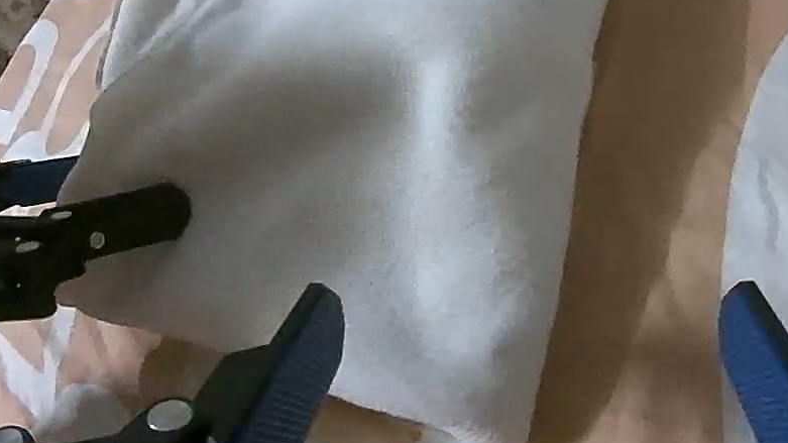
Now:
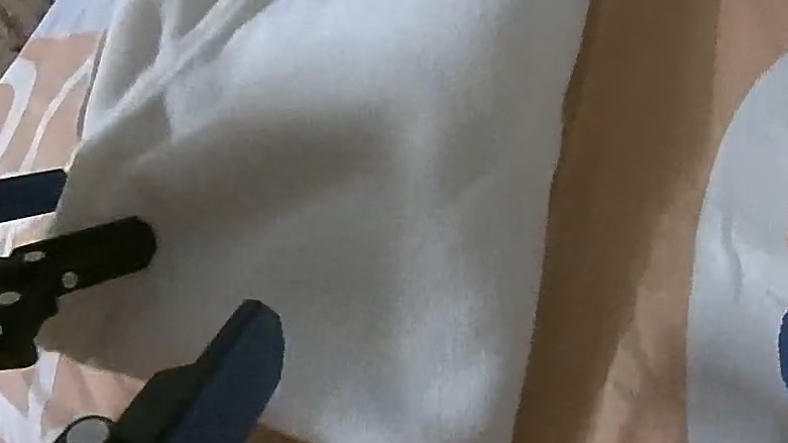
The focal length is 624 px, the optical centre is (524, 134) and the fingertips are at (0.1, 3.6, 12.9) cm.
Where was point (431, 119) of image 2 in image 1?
[460, 57]
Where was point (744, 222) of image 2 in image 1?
[780, 169]
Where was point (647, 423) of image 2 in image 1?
[678, 376]
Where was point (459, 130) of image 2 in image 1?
[490, 69]
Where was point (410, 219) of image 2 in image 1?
[436, 160]
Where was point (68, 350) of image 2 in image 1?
[84, 304]
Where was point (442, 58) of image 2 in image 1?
out of view
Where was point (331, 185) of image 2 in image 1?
[356, 127]
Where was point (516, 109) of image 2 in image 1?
[545, 50]
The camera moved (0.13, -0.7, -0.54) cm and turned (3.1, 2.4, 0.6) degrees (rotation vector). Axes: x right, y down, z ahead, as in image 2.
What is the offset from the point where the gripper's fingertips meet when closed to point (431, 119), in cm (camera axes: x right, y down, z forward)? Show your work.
Same point in image 1: (460, 57)
Lens distortion: small
Without the rotation = (460, 57) rotated by (-3.1, -2.4, -0.6) degrees = (433, 92)
Disparity in y = 92 - 119 = -27 px
Pixels from centre = 92 - 134 = -42 px
Depth = (focal length * move down - pixels from centre * move ahead) / disparity = (624 * (-0.7) - (-42) * (-0.54)) / (-27) = (-436.8 - 22.68) / (-27) = -459.48 / (-27) = 17.0 cm
Right of the camera = (x - centre x) * depth / focal length = (431 - 524) * 17.0 / 624 = -2.5 cm
Down from the camera = (y - centre y) * depth / focal length = (119 - 134) * 17.0 / 624 = -0.4 cm
From the fingertips = (right, down, depth) - fingertips = (-2.5, -0.4, 17.0) - (0.1, 3.6, 12.9) = (-2.6, -4.0, 4.1) cm
If I closed now, would that point be between the fingertips? no
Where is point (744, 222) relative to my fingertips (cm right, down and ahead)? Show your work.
Same point in image 1: (780, 169)
Lens distortion: too large to triangulate
Depth by eye ≈ 16.1 cm
Right of the camera ≈ 6.0 cm
Down from the camera ≈ 2.4 cm
From the fingertips = (right, down, depth) - fingertips = (6.0, 2.4, 16.1) - (0.1, 3.6, 12.9) = (5.9, -1.2, 3.2) cm
If I closed now, would that point be between the fingertips? no
